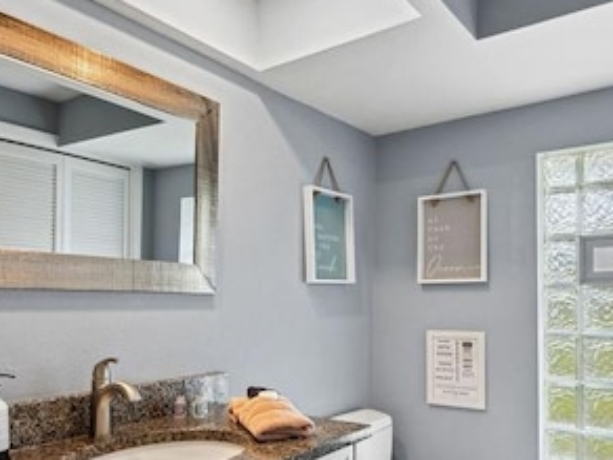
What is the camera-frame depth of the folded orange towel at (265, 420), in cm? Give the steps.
Edges: (228, 406), (313, 428)
Real size across the line of sight ≈ 22.9 cm
Apparent size = √((313 - 228)² + (428 - 406)²) = 88 px
Focal length ≈ 540 px
Distance = focal length · real size / apparent size = 540 · 22.9 / 88 = 140.5 cm
